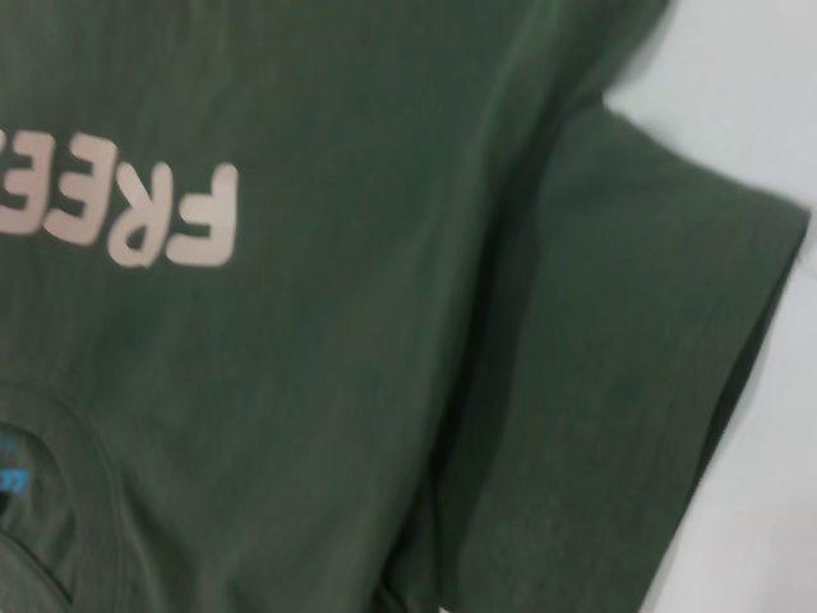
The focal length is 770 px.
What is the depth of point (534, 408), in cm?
28.6
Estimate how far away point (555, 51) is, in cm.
32.0
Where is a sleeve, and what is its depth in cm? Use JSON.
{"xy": [631, 284], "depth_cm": 28.6}
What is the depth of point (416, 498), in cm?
28.7
